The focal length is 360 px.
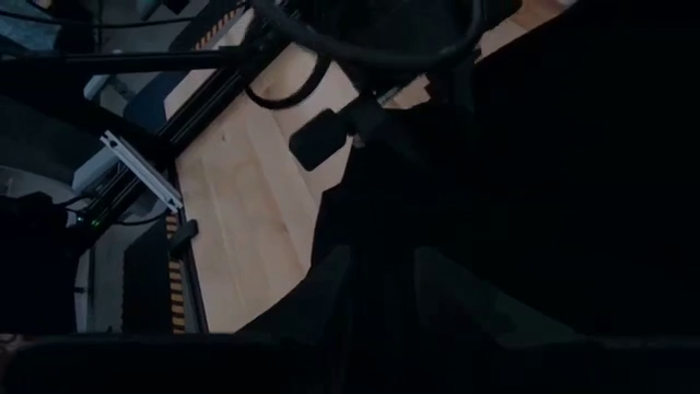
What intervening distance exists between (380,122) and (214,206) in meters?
0.34

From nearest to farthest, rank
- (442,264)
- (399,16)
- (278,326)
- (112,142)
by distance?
(278,326) < (442,264) < (399,16) < (112,142)

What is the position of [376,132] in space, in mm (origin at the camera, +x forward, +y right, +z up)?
(244, 16, 46)

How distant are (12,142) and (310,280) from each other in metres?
1.56

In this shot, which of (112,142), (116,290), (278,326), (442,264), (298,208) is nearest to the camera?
(278,326)

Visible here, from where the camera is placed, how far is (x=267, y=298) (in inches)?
15.35

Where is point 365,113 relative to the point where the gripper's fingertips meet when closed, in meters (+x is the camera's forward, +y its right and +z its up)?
(0.136, -0.002, 0.078)

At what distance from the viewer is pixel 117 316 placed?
199.1cm

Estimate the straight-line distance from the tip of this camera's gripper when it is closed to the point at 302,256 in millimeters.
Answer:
286

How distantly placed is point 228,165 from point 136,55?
18.6 centimetres

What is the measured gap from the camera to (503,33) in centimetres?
34.5

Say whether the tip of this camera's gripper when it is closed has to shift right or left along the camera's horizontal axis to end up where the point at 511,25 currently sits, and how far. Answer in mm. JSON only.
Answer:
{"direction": "right", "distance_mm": 145}

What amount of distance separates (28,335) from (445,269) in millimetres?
2605

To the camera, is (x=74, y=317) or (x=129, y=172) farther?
(x=74, y=317)

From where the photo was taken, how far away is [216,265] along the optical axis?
0.45 metres

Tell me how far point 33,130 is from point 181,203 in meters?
1.13

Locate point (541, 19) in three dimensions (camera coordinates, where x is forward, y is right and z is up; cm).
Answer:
(32.9, 17.7, 16.9)

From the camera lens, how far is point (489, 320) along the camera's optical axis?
0.06 m

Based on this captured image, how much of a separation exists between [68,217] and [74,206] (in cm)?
2.4

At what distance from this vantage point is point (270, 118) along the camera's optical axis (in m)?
0.50

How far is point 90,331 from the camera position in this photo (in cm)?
210.0

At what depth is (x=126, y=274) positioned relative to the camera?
210.0cm

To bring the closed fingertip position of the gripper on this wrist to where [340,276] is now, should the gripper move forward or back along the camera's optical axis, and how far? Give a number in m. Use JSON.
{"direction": "back", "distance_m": 0.028}

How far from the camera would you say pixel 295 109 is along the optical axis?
0.48 m

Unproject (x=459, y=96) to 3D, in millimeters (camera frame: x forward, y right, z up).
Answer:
(257, 78, 75)

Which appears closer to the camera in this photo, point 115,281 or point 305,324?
point 305,324

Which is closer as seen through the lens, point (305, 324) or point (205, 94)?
point (305, 324)
